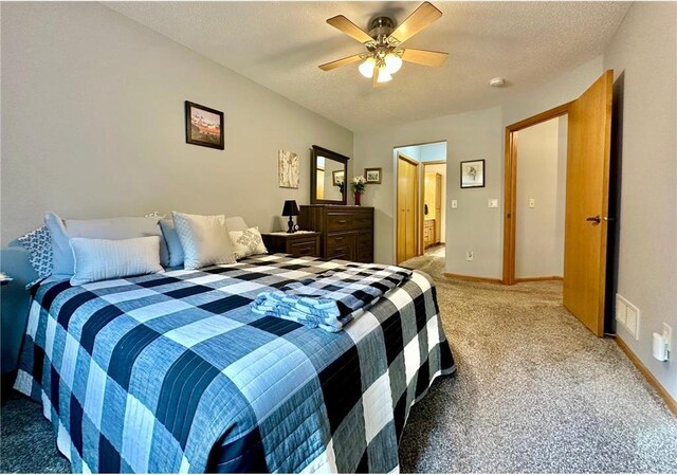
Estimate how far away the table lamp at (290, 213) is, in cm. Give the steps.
Endpoints: (290, 199), (290, 232)
Physical size ~ 38.0 cm
Size in the image = 232 - 199 = 33 px
Focal length ~ 290 px
Depth = focal length * physical size / size in the image = 290 * 38.0 / 33 = 333.9 cm
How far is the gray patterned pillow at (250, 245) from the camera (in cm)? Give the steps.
Endpoints: (233, 245), (262, 239)
Physical size ~ 25.3 cm
Size in the image = sqrt((262 - 233)**2 + (245 - 239)**2) = 30 px
Depth = focal length * physical size / size in the image = 290 * 25.3 / 30 = 244.6 cm
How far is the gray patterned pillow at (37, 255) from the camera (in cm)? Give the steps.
Endpoints: (28, 232), (51, 273)
Physical size ~ 26.3 cm
Size in the image = sqrt((51 - 28)**2 + (273 - 232)**2) = 47 px
Depth = focal length * physical size / size in the image = 290 * 26.3 / 47 = 162.3 cm
